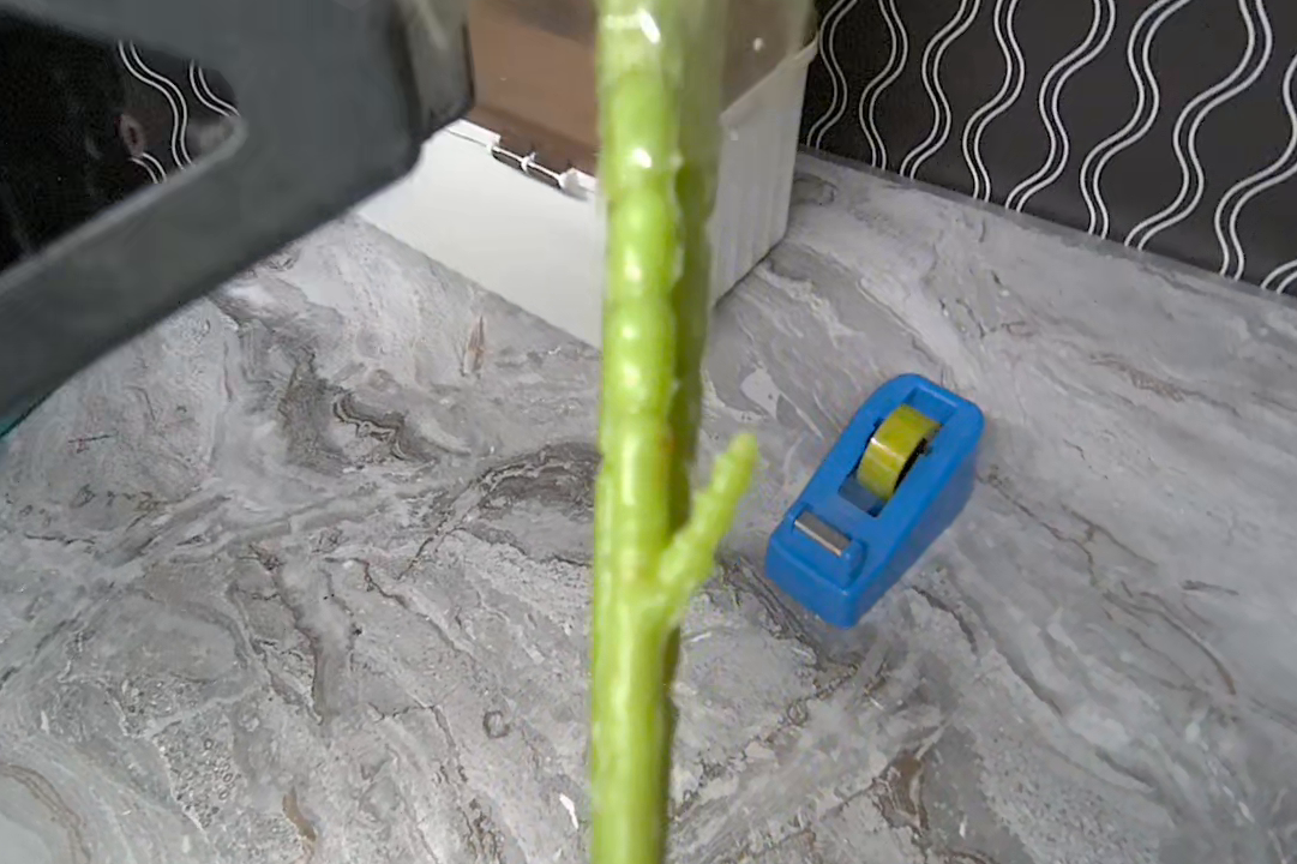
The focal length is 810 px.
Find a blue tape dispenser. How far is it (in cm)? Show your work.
Location: (889, 489)
Opposite edges: (805, 605), (955, 395)
Span in pixels = √((955 - 805)² + (605 - 395)²) = 258 px
Actual span ≈ 12.5 cm
Depth = focal length × actual span / span in pixels = 810 × 12.5 / 258 = 39.2 cm
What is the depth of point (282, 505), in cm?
46.4
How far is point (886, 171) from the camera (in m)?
0.62
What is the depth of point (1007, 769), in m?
0.34
